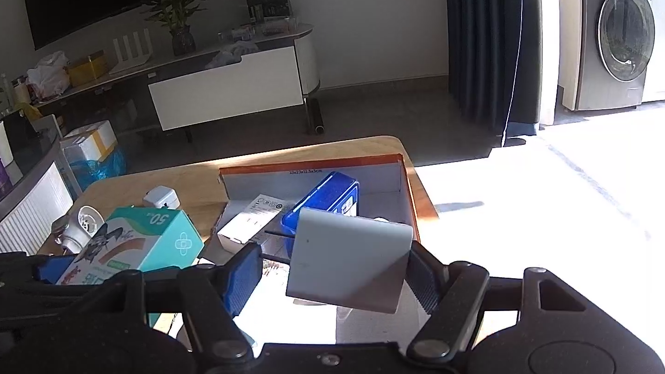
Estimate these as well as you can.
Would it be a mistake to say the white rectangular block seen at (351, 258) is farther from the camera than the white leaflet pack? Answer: Yes
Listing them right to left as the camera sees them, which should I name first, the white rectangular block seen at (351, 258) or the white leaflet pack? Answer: The white rectangular block
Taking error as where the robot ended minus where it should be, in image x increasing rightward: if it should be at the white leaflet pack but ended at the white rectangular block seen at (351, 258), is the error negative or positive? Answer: Positive
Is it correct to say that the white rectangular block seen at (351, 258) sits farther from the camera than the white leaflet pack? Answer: No
